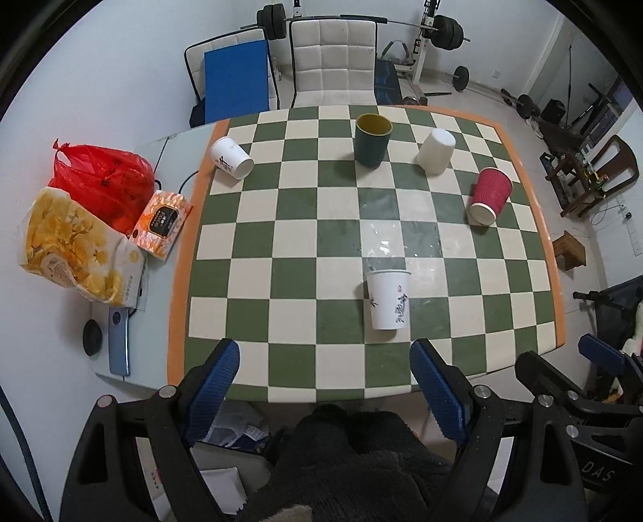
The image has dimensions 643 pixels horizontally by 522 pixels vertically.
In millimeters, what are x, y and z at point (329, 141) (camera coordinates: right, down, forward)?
(14, -312, 532)

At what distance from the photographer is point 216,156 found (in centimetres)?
46.1

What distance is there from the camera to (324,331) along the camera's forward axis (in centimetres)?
41.0

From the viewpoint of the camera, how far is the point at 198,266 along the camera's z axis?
17.71 inches

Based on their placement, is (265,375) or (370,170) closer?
(265,375)

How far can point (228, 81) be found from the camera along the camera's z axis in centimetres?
80.8

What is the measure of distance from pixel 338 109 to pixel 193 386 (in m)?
0.703

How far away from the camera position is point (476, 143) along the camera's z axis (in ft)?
1.763

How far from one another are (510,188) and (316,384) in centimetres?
57.2

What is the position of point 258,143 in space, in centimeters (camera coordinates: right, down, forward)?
(-16.2, -31.9, 53.9)

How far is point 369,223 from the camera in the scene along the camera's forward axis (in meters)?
0.466

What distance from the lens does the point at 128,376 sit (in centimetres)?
38.3

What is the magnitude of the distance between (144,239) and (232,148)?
0.885ft

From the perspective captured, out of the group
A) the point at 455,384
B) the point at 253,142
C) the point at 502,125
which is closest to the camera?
the point at 455,384

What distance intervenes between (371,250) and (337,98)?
1.006m

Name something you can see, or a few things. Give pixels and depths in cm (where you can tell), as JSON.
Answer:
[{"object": "green-and-cream checkered table", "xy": [281, 249], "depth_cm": 45.5}, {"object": "red ribbed cup", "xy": [491, 195], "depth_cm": 41.0}, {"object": "red bag", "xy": [101, 177]}, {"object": "orange tissue pack", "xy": [163, 219], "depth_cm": 42.3}, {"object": "plain white cup", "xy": [436, 151], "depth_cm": 44.2}, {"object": "dark green cup", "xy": [372, 139], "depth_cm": 41.6}]

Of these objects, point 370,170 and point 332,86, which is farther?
point 332,86

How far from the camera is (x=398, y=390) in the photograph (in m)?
0.376
